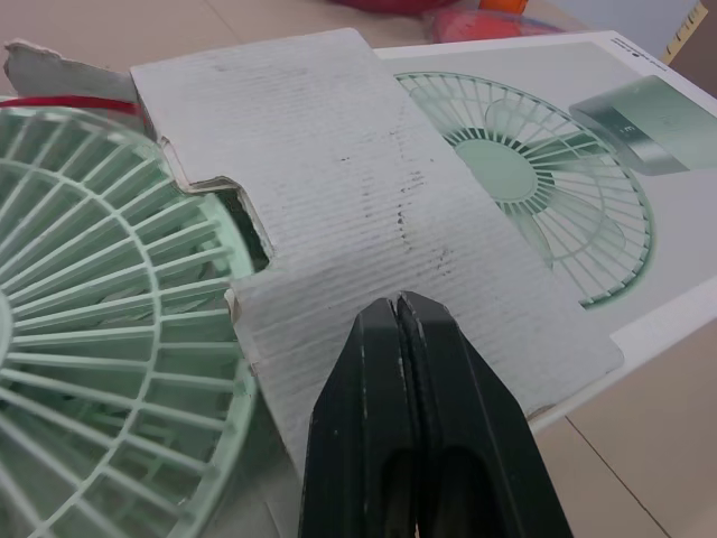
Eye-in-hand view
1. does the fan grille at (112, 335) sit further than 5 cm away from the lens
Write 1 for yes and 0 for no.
1
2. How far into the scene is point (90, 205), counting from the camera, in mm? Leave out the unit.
110
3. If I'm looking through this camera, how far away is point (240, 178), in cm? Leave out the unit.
11.8
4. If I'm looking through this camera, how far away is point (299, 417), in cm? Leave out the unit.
8.7
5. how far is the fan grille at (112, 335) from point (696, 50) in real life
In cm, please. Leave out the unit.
44.0
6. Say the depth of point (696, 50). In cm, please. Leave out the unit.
34.1
